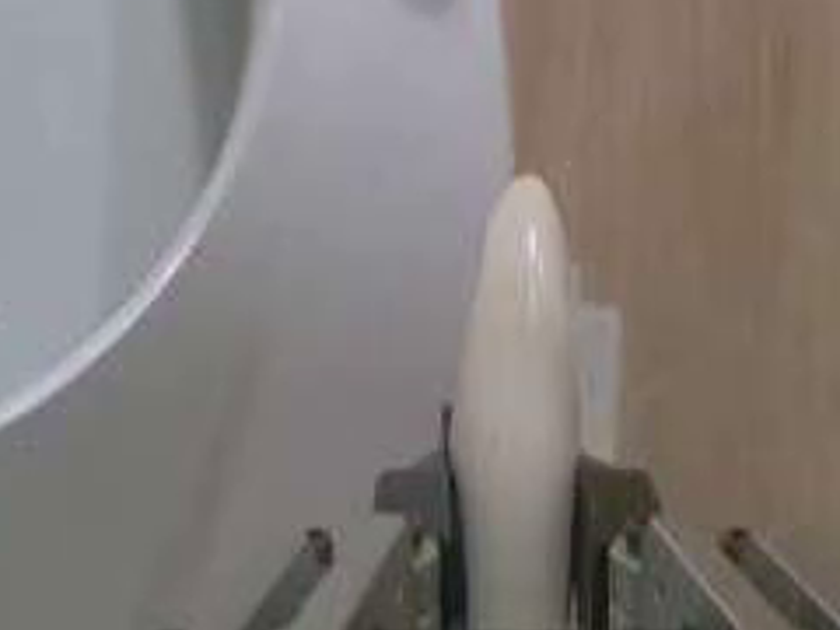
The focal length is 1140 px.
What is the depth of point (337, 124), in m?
0.307
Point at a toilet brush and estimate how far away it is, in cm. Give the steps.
Pixel: (519, 348)
Opposite edges: (453, 406), (579, 406)
Apparent span = 579 − 453 = 126 px
Physical span ≈ 2.1 cm
Depth = focal length × physical span ÷ apparent span = 1140 × 2.1 ÷ 126 = 19.0 cm
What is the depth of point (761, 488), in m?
0.611
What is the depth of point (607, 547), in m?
0.177
